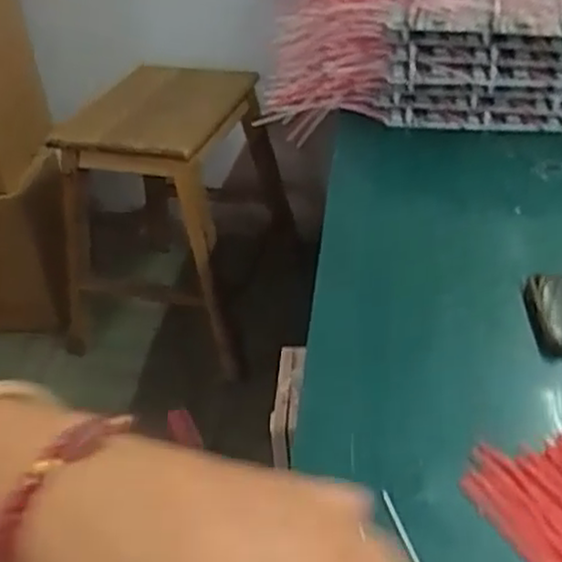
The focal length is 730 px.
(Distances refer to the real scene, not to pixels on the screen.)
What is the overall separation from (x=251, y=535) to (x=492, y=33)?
576 mm

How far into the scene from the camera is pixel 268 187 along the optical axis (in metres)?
1.568

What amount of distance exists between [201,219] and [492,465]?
0.913 m

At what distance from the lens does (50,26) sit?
62.70 inches

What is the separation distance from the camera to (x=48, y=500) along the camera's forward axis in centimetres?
20.4

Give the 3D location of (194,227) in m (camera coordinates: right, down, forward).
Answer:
(-0.150, -0.091, 1.253)

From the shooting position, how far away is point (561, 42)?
0.648 m

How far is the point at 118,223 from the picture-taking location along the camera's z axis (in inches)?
72.27

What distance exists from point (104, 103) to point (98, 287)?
0.373 m

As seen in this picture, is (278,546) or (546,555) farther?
(546,555)

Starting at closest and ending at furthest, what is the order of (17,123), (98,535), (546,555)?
(98,535) < (546,555) < (17,123)

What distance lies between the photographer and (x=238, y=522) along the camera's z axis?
0.689 ft

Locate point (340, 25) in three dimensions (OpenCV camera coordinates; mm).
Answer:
(58, -249, 725)

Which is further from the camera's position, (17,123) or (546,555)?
(17,123)

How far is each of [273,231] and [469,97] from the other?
3.050 feet

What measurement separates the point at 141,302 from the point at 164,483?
1.212m

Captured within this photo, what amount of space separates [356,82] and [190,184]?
52.1 cm

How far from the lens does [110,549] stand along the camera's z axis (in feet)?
0.659

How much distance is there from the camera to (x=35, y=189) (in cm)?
133.9

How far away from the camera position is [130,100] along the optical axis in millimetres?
1213

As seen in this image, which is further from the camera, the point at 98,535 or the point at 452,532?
the point at 452,532

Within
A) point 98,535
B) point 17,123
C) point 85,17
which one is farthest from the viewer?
point 85,17

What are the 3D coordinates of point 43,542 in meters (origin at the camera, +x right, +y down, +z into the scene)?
(-0.068, 0.075, 0.201)
